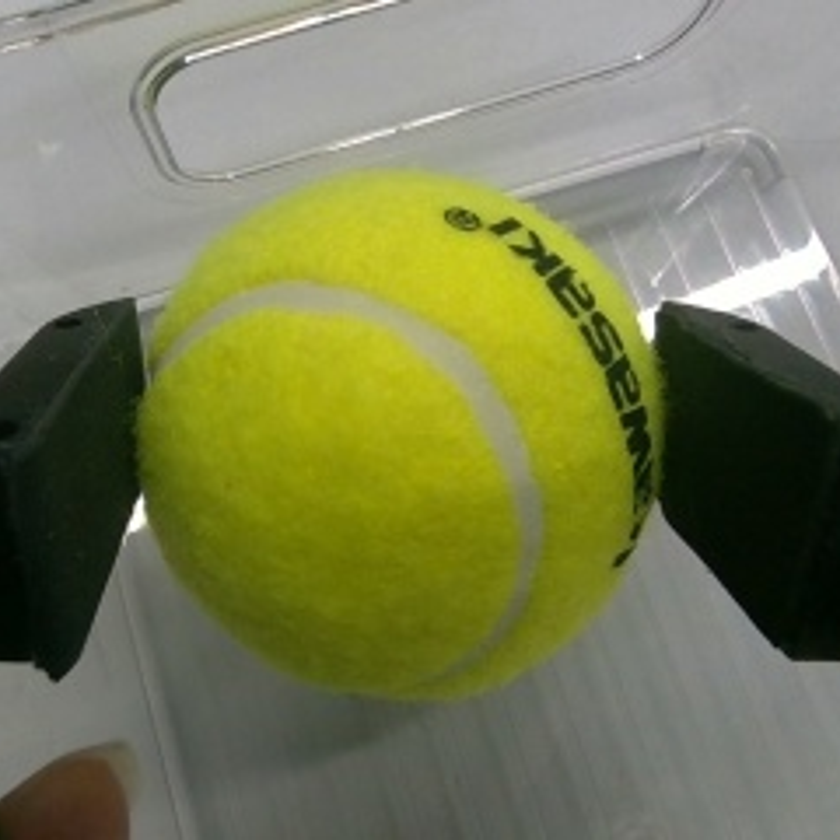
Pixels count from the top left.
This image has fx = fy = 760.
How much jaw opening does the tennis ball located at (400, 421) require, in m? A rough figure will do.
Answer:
Approx. 0.07 m
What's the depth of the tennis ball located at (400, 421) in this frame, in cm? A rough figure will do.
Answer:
Approx. 8 cm
